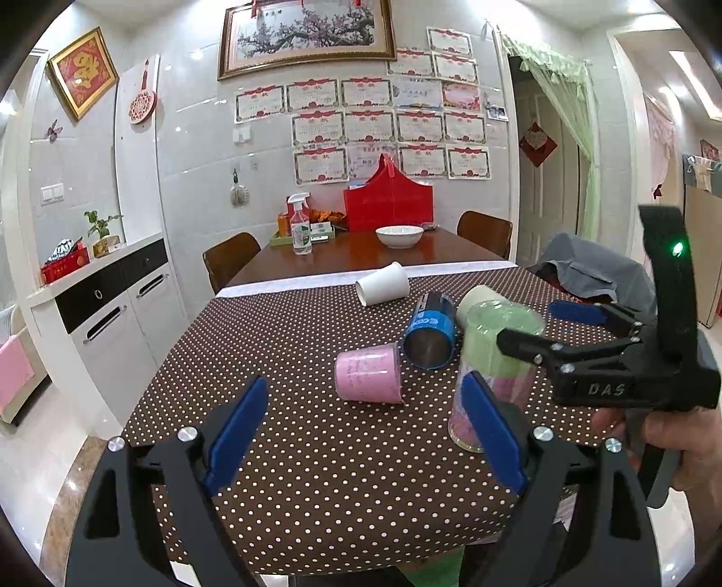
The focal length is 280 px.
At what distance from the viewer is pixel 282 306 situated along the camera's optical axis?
0.57m

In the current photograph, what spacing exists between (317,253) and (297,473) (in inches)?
32.31

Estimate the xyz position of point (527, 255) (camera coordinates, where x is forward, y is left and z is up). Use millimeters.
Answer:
(2354, -1608, 455)

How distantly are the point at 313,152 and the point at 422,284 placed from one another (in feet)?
3.48

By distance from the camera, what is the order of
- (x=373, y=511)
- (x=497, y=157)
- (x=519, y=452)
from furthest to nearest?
(x=497, y=157), (x=373, y=511), (x=519, y=452)

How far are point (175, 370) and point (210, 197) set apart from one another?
1.28 m

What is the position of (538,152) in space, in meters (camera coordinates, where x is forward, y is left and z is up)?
(1.839, -1.561, 1.328)

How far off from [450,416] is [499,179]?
1.61 meters

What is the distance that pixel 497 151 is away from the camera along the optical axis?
1.35 meters

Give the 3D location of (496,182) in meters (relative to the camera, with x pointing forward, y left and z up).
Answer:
(1.429, -0.809, 0.726)

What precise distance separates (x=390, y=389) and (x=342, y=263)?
0.58m

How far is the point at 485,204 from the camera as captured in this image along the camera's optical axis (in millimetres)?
1484

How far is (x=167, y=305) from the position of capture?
4.325 feet

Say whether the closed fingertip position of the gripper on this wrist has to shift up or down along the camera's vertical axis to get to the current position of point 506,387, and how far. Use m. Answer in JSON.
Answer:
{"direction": "down", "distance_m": 0.030}

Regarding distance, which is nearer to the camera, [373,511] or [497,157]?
[373,511]

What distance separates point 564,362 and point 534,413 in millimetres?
184

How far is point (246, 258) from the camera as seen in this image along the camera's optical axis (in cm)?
108.2

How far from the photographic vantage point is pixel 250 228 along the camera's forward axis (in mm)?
1399

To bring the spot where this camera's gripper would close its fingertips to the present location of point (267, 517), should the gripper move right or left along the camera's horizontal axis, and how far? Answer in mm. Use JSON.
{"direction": "left", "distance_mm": 82}

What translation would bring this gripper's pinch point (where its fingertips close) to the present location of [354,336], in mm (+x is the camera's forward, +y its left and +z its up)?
(313, 13, -20)

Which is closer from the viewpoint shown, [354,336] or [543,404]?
[543,404]

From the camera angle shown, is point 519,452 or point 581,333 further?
point 581,333

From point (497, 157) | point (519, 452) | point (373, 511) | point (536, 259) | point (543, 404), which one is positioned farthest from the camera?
point (536, 259)

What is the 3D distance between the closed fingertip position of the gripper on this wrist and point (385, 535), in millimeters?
155

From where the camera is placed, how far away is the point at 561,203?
1.82 metres

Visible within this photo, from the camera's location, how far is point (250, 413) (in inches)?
3.68

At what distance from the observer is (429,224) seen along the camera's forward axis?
125.7cm
